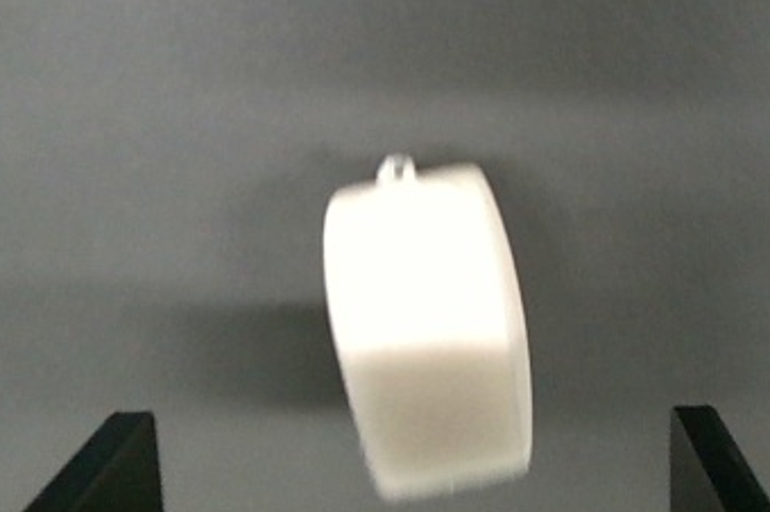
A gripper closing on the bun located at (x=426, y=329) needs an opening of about 3.7 cm.
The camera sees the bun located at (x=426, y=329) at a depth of 16.5 cm.
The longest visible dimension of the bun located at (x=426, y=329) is 6.9 cm.
